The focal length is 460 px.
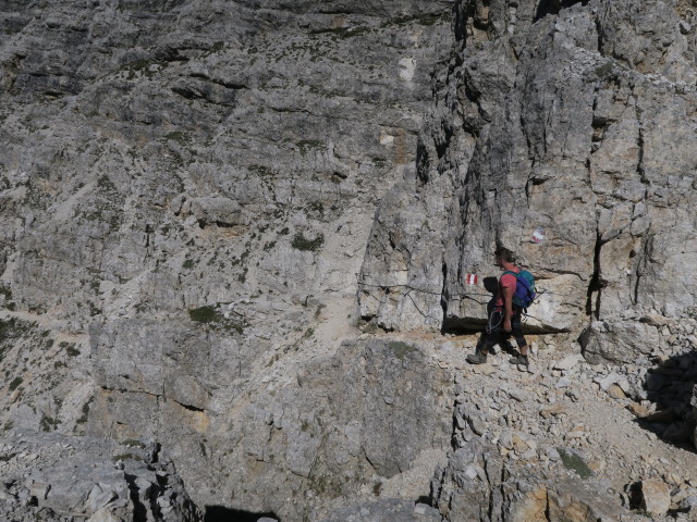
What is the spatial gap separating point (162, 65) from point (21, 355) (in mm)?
24895

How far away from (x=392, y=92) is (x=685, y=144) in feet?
80.4

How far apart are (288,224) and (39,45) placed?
36170 millimetres

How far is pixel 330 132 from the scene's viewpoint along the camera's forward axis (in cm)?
3219

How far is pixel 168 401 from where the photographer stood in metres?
20.0

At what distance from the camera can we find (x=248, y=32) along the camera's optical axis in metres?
38.9

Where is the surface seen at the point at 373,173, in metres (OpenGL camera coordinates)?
(1.65, 5.91, -30.77)

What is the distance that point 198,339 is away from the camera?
2003 centimetres

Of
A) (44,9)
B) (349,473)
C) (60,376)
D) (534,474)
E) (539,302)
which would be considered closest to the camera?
(534,474)

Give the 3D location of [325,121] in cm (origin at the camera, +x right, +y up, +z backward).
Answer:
(-166, 995, -3247)

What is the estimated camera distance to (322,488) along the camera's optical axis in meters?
14.4

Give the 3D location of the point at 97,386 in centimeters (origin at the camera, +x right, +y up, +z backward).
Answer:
(-1226, -614, -2230)

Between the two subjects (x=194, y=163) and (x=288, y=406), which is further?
(x=194, y=163)

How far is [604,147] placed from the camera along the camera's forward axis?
473 inches

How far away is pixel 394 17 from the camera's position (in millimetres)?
39312

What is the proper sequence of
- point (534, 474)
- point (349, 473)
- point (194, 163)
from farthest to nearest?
1. point (194, 163)
2. point (349, 473)
3. point (534, 474)

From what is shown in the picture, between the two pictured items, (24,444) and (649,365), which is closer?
(649,365)

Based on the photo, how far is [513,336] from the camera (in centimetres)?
1208

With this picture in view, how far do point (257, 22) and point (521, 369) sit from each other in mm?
38746

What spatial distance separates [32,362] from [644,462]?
107 ft

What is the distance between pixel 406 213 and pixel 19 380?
84.6ft

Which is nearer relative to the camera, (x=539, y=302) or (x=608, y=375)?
(x=608, y=375)

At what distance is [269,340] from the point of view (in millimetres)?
20125
